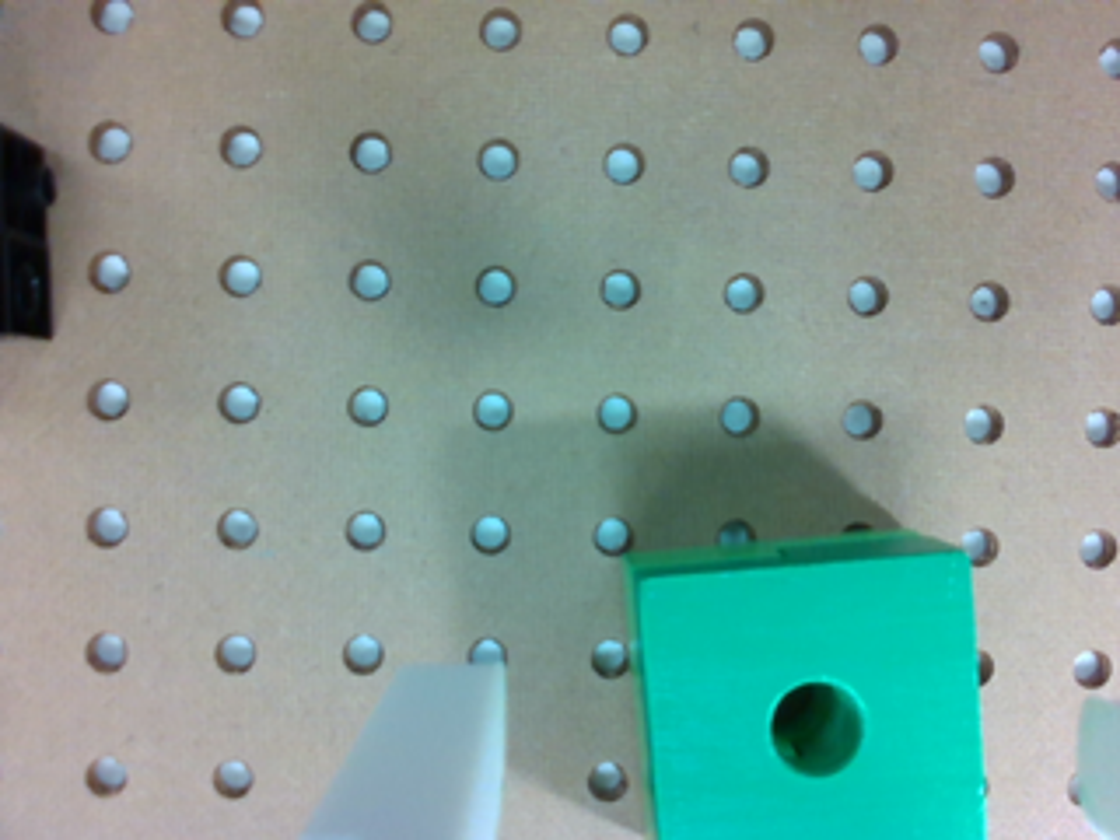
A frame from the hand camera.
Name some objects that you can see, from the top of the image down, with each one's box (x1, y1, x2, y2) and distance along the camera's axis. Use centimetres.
black plastic part: [0, 126, 56, 340], 20.5 cm
green block with hole: [626, 532, 987, 840], 22.0 cm

